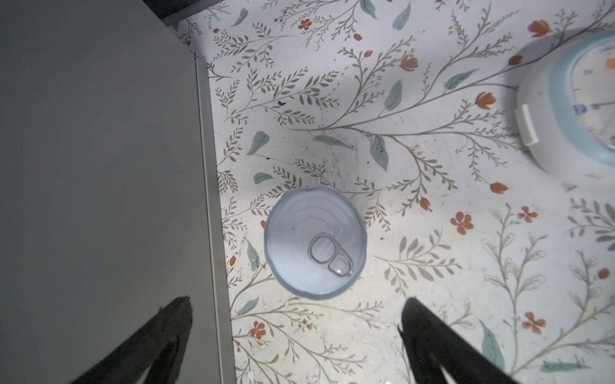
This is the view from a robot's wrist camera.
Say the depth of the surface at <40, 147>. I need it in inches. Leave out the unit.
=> 4.4
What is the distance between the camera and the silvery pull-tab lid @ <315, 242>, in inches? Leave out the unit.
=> 6.1
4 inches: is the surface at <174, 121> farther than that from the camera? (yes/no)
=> Yes
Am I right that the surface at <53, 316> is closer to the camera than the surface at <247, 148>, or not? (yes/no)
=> Yes
